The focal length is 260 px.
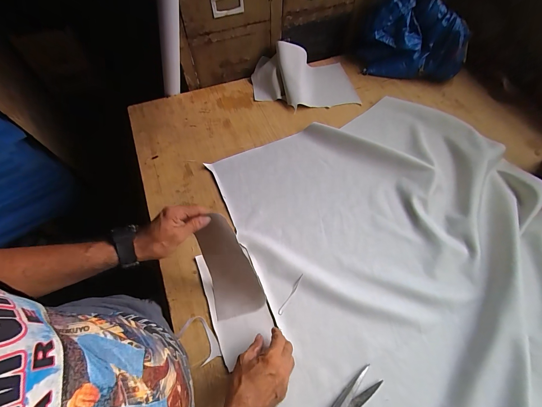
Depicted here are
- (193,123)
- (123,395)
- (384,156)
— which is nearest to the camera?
(123,395)

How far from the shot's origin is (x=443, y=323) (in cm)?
51.1

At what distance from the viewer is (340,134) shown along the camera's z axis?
729 mm

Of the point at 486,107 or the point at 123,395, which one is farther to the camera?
the point at 486,107

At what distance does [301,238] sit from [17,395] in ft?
1.598

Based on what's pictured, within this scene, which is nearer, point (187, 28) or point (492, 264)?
point (492, 264)

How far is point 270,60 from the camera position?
2.862ft

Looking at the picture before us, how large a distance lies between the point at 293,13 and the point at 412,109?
48.8 cm

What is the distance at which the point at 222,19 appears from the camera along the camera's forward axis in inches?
28.65

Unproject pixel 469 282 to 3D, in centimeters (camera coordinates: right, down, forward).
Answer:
(42.4, 16.8, 54.8)

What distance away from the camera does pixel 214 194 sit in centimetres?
64.7

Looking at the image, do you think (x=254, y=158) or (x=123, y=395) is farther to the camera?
(x=254, y=158)

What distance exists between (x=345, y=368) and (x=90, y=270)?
47.0 centimetres

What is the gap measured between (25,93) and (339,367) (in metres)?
2.007

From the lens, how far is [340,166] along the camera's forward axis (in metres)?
0.698

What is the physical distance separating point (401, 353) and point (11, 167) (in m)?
1.329

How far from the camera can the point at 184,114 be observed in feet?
2.569

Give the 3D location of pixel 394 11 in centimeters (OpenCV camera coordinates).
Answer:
(39.1, -60.6, 80.9)

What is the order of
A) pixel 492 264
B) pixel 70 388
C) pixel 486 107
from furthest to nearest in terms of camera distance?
1. pixel 486 107
2. pixel 492 264
3. pixel 70 388

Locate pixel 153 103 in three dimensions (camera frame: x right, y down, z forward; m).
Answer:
(-0.366, -0.311, 0.799)

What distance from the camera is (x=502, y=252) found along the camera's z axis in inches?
22.33

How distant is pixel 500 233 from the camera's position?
1.930 ft

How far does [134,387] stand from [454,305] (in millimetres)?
582
